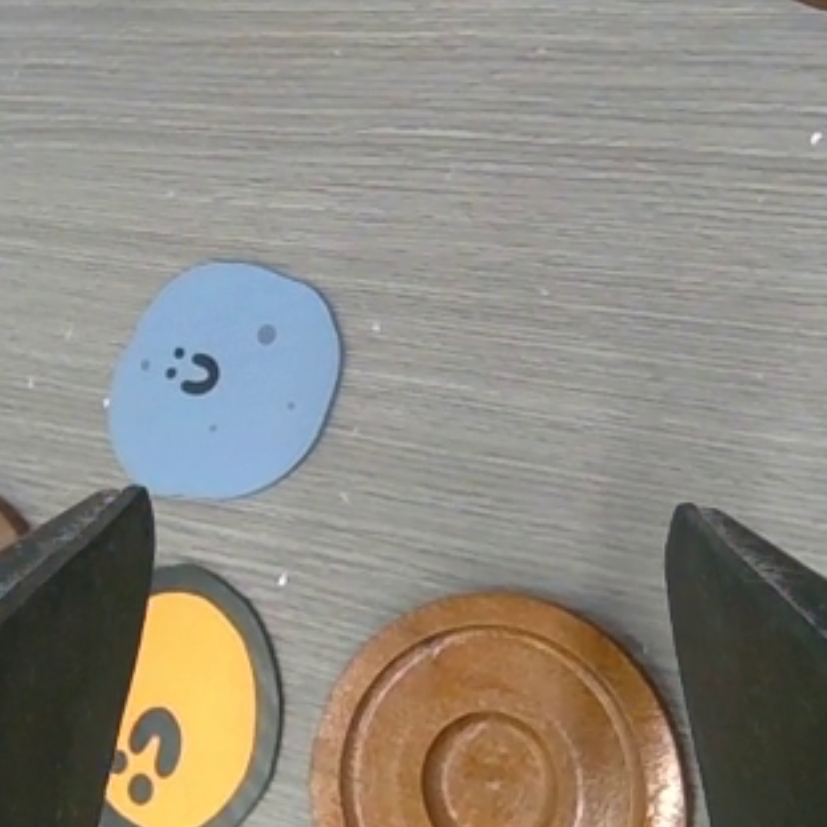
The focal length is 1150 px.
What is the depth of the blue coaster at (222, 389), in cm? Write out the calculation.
Actual span ≈ 8.0 cm
Edge pixels: (187, 495), (262, 271)
Apparent span = √((262 - 187)² + (495 - 271)²) = 236 px
Depth = focal length × actual span / apparent span = 1150 × 8.0 / 236 = 39.0 cm
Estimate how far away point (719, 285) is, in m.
0.34
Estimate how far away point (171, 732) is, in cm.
36.8
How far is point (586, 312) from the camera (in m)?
0.35
